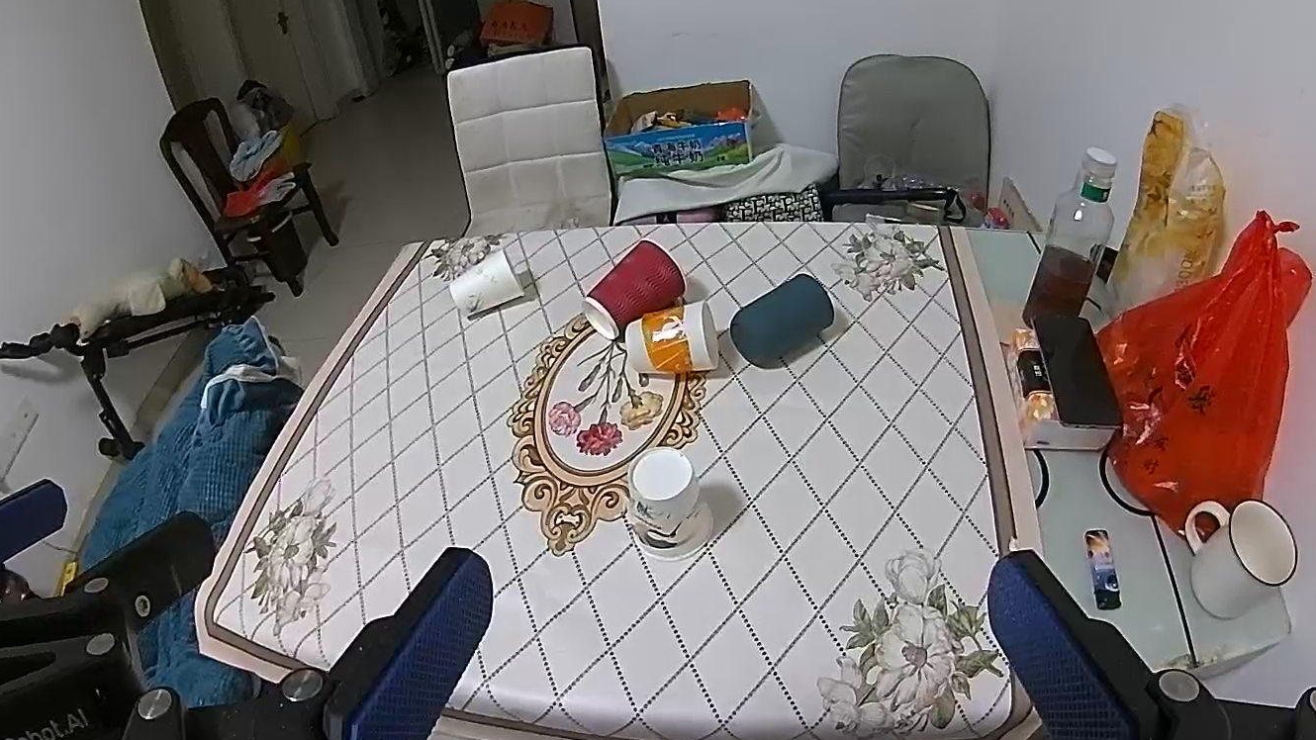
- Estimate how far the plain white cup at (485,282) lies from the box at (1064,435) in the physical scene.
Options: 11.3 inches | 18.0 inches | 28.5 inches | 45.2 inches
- 28.5 inches
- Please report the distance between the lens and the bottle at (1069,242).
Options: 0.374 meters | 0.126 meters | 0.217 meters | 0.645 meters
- 0.645 meters
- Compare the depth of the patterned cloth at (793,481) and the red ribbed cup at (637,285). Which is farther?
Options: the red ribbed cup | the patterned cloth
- the red ribbed cup
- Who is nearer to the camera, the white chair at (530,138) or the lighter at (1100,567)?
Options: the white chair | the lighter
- the lighter
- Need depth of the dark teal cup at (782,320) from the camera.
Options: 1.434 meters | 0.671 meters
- 0.671 meters
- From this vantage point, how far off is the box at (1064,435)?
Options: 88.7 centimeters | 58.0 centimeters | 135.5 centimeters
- 58.0 centimeters
